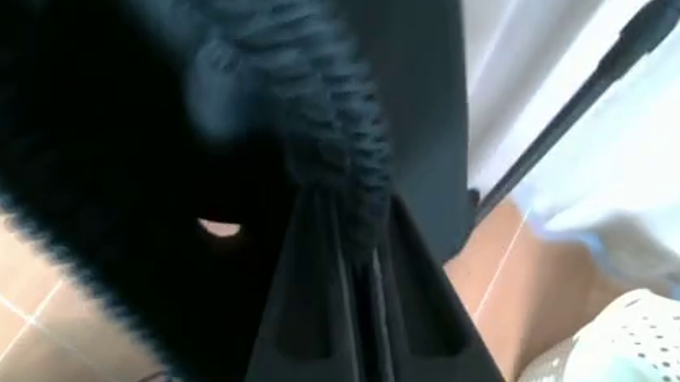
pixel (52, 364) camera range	108.2 centimeters.
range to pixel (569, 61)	81.2 centimeters.
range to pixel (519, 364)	116.7 centimeters.
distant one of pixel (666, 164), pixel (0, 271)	Pixel (0, 271).
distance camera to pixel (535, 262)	126.4 centimeters.
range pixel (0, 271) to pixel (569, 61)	121.7 centimeters.
